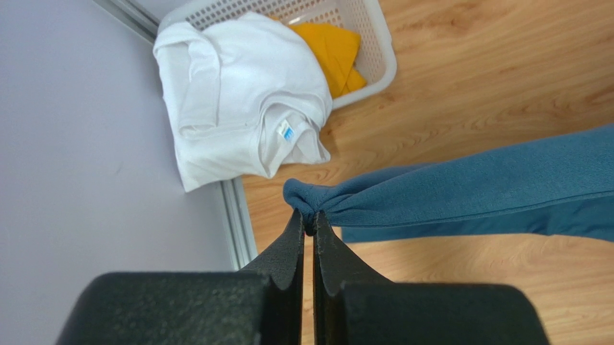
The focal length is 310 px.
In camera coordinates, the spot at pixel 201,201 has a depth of 56.8 cm.
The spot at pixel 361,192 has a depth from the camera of 14.6 cm.
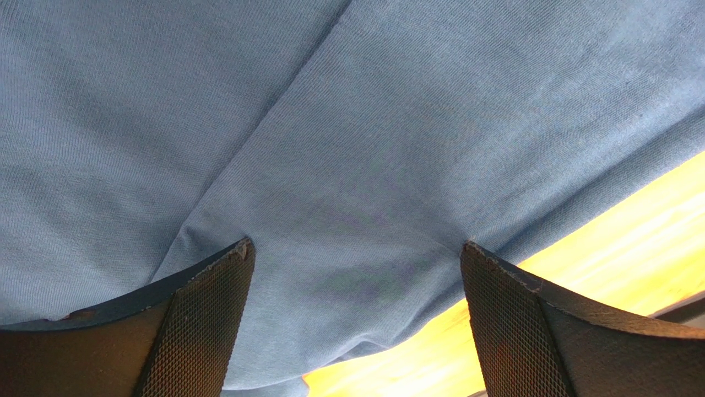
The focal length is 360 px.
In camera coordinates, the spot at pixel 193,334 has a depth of 9.4 cm.
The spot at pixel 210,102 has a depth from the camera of 10.7 cm.
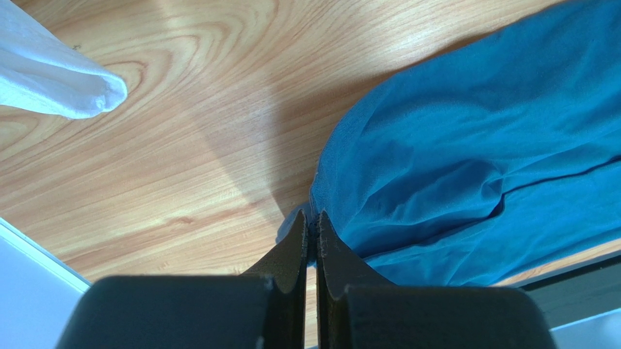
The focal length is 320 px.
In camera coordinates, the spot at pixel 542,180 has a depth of 27.7 cm.
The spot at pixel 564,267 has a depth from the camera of 37.8 cm.
